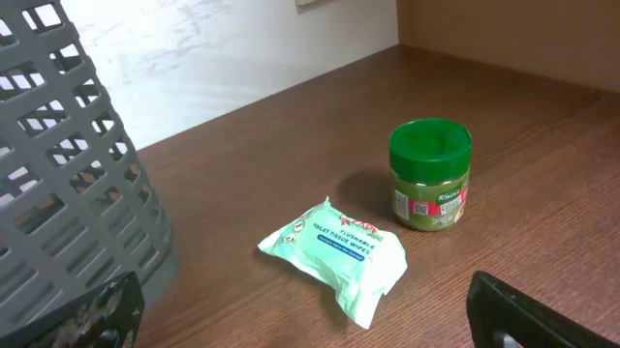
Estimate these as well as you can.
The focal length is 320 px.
Along the gripper's pointing direction, the basket located at x=87, y=231 lies ahead of the fingertips by 0.119 meters.
The TCP must translate sideways to align with the green jar located at x=431, y=140, by 0.104 meters to the right.
The gripper's remaining advance to be level with the green jar located at x=431, y=140 is 0.181 meters.
The side-to-side move that centers the gripper on the basket located at x=87, y=231 is 0.163 meters to the left.
